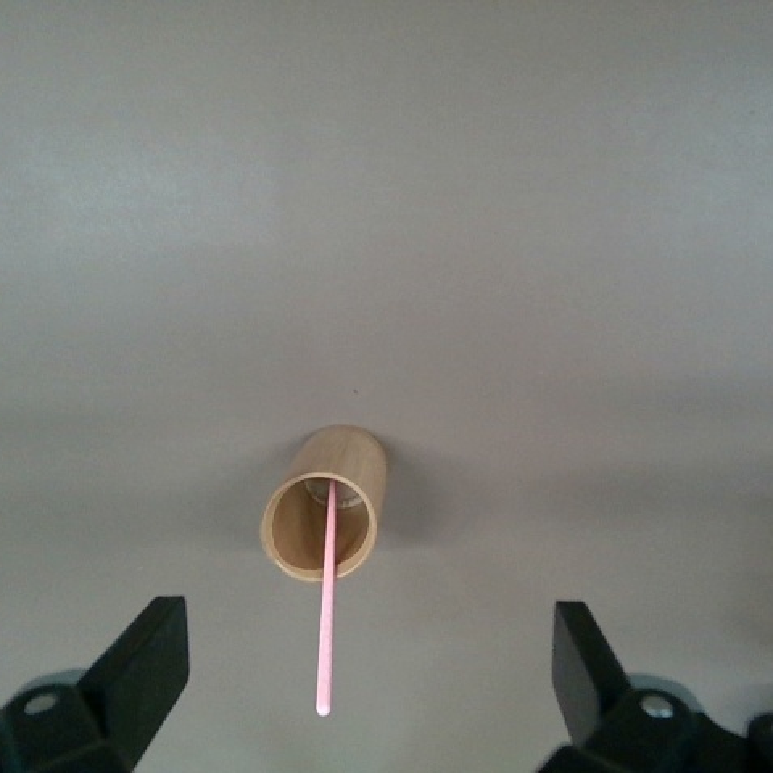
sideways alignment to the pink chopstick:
Left by 0.052 meters
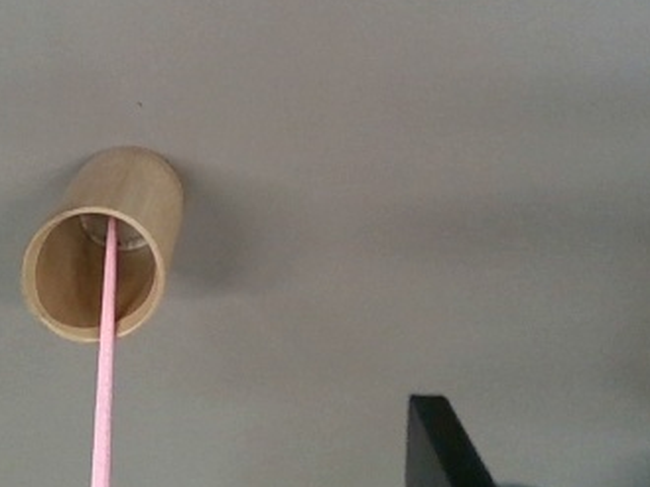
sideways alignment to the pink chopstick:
Left by 0.057 meters
